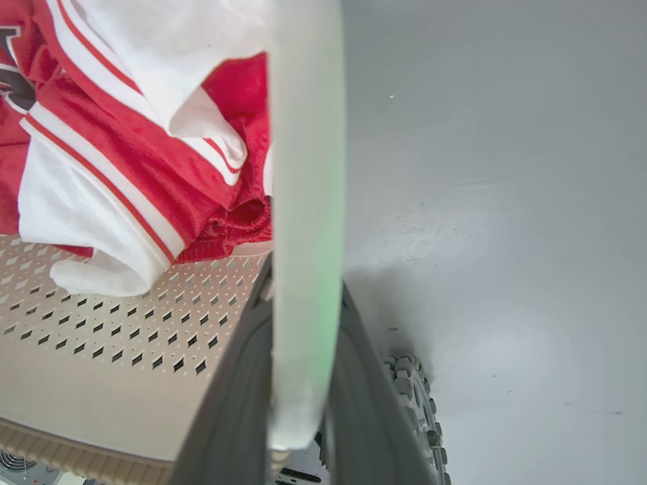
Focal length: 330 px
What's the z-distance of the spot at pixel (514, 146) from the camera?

32.7 cm

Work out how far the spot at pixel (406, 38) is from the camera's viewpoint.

29.3 cm

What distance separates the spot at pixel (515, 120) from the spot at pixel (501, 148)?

2.7 cm

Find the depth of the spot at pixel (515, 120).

31.6 cm

